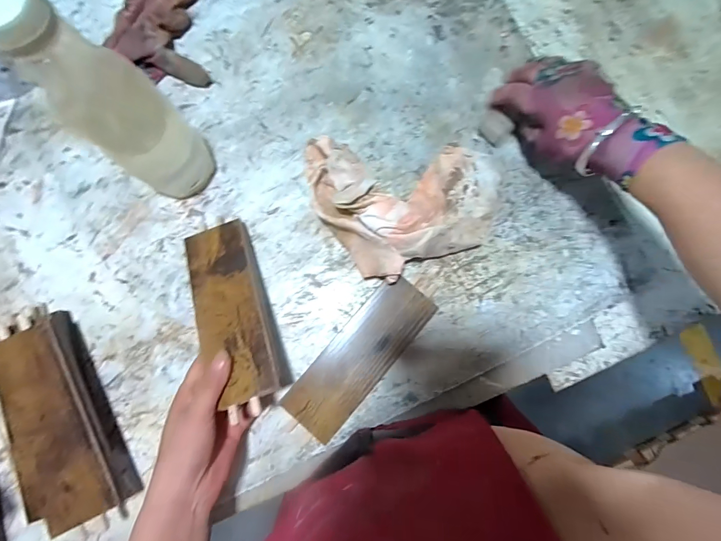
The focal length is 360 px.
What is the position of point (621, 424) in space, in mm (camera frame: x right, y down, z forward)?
(889, 524, 1220)

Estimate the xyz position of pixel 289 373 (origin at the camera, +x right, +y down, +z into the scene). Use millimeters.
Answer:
(-76, 110, 383)

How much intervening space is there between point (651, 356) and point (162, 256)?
140.5 centimetres

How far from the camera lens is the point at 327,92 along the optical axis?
1.402 ft

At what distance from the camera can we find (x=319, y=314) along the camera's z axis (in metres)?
0.394

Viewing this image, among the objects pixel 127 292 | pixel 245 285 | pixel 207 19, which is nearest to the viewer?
pixel 245 285

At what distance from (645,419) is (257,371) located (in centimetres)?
138.6

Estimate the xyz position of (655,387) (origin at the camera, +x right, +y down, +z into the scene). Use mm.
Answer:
(939, 372, 1138)

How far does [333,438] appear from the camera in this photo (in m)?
0.377

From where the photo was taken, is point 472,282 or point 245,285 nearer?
point 245,285

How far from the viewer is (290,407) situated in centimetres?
36.8

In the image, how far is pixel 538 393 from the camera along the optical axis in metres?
1.340

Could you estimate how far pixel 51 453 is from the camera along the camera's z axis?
32.8cm

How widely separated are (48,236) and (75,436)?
22.0cm

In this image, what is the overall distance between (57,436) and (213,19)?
1.575ft

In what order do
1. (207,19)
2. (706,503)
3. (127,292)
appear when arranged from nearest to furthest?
(706,503)
(127,292)
(207,19)

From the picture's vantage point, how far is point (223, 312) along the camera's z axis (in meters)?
0.348

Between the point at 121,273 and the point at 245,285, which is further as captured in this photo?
the point at 121,273

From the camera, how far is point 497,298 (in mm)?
404

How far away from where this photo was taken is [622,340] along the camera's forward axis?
41.5 cm

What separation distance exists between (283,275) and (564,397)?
1320 millimetres

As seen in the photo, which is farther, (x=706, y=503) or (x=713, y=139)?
(x=713, y=139)

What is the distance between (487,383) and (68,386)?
16.50 inches
